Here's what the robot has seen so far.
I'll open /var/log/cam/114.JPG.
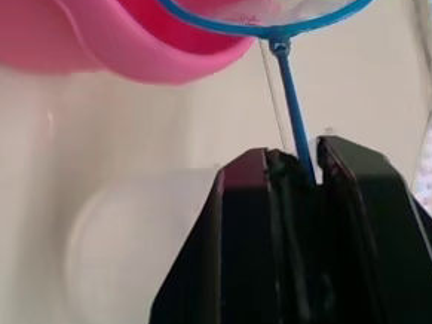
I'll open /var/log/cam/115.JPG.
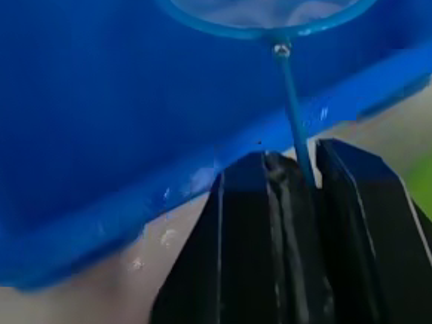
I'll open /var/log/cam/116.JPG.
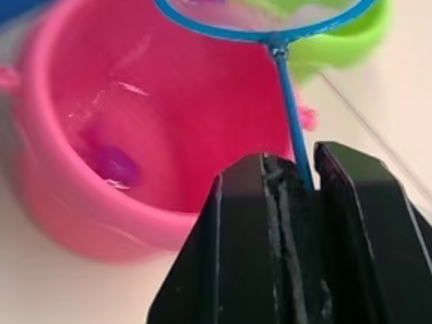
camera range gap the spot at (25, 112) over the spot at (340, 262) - 6 in
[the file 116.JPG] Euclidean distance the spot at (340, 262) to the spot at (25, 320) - 8 in
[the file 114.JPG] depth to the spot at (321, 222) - 3 in
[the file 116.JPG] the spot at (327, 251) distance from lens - 3 in
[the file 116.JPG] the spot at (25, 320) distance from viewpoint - 10 in
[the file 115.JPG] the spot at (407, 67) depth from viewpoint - 7 in
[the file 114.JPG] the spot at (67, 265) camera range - 10 in
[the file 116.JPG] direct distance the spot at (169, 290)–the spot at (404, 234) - 1 in
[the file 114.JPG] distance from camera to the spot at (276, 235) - 3 in
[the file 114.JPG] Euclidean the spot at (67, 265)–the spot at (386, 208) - 9 in
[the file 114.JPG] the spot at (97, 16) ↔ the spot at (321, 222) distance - 5 in
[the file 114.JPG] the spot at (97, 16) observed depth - 7 in
